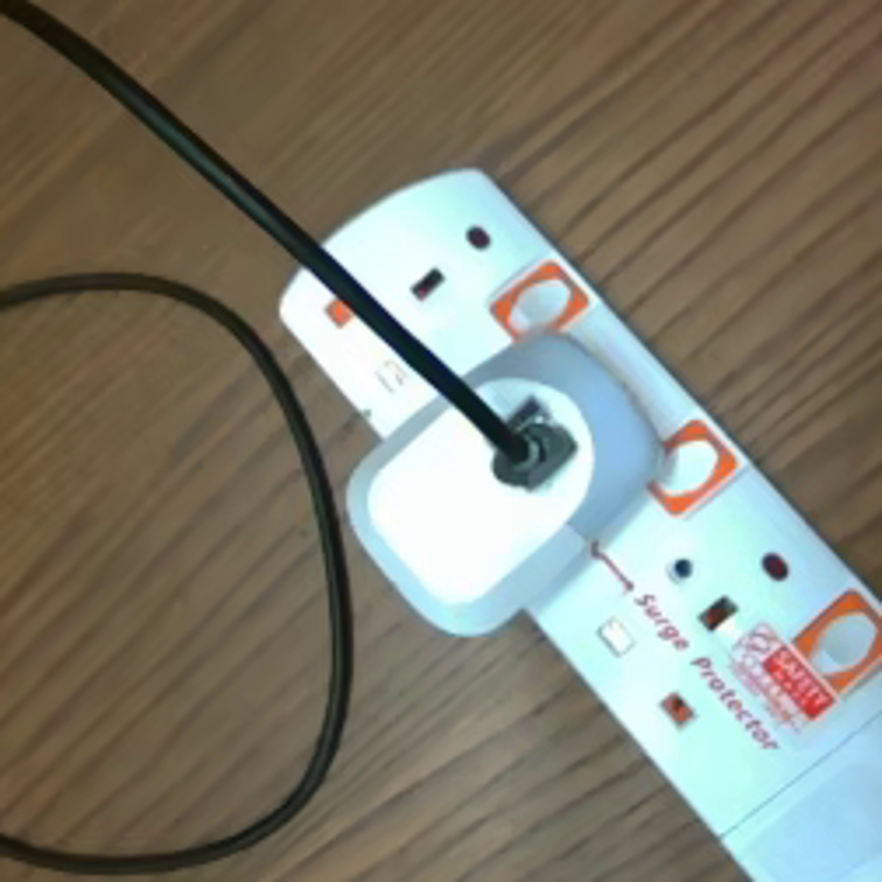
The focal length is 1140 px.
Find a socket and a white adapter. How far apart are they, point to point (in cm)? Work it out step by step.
Socket: at (820, 778), depth ~ 26.0 cm
White adapter: at (470, 502), depth ~ 25.1 cm
Offset across the image ~ 10.3 cm
Depth offset = 26.0 - 25.1 = 0.9 cm
Total distance = sqrt(offset across the image**2 + depth offset**2) = sqrt(10.3**2 + 0.9**2) = 10.3 cm
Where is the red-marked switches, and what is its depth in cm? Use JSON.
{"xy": [698, 474], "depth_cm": 27.3}
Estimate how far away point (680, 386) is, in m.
0.280
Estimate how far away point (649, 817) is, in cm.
29.6
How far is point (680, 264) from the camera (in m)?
0.300
